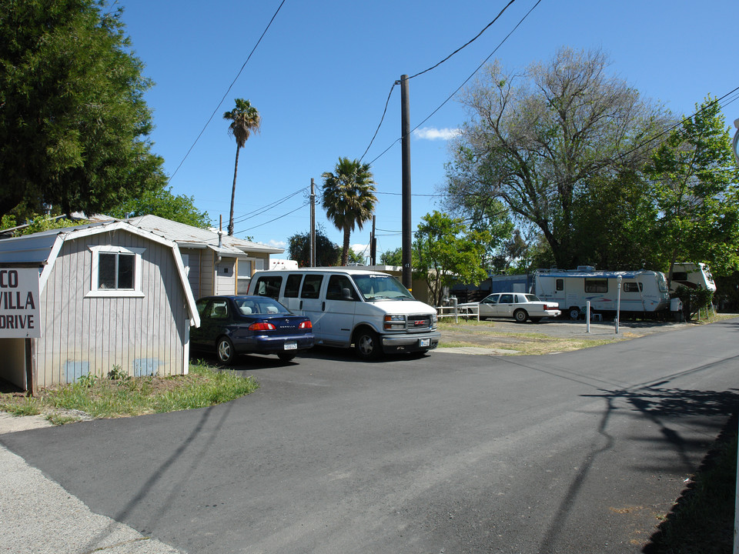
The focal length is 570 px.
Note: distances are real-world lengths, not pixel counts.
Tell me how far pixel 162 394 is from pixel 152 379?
1.06 metres

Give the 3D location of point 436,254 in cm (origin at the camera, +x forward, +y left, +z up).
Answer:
(2618, -309, 104)

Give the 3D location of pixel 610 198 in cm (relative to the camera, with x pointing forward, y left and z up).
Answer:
(3273, -1376, 445)

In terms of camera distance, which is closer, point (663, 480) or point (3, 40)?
point (663, 480)

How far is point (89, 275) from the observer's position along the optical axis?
8875mm

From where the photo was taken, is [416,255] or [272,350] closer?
[272,350]

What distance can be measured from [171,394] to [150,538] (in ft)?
15.5

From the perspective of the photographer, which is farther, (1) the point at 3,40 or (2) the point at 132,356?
(1) the point at 3,40

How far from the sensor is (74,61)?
13.6 meters

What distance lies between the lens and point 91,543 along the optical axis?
382 centimetres

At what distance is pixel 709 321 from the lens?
1173 inches

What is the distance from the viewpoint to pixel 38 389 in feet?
27.1

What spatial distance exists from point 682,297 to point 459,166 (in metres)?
15.1

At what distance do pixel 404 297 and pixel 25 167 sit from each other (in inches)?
391

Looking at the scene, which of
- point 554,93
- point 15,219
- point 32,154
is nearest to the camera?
point 32,154

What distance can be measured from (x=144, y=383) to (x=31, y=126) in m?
8.20

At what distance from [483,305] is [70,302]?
78.2ft

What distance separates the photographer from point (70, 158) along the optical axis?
45.1ft

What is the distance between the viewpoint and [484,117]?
117 ft

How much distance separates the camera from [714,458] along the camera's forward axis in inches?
227

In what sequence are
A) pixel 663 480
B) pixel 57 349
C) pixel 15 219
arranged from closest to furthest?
pixel 663 480, pixel 57 349, pixel 15 219

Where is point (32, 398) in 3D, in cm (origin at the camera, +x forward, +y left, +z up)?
(792, 472, -170)

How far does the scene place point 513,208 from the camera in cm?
3706
